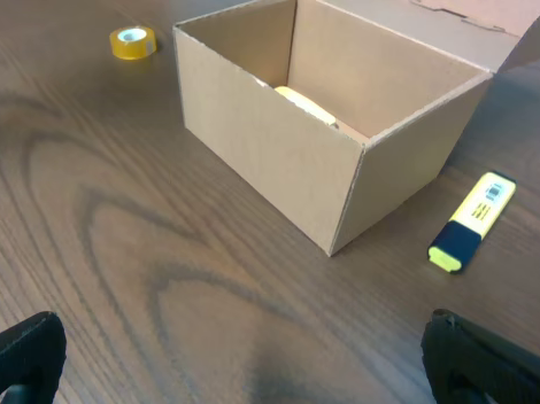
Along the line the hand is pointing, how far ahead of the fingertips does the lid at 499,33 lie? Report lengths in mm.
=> 263 millimetres
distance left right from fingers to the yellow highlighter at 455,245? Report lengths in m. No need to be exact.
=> right: 0.15 metres
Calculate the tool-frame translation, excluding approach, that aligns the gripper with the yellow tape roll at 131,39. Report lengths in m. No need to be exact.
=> left: 0.13 metres, up: 0.07 metres
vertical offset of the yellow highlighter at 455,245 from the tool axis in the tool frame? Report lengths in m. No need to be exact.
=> down: 0.06 metres
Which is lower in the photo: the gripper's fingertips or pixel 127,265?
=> the gripper's fingertips
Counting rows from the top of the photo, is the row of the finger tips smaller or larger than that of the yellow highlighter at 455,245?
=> larger
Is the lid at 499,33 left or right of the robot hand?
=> right
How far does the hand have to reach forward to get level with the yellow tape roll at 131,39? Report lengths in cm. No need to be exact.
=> 42 centimetres
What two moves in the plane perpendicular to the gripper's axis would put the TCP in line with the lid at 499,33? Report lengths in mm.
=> right: 211 millimetres, up: 73 millimetres
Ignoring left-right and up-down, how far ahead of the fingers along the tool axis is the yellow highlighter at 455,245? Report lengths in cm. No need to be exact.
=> 15 centimetres
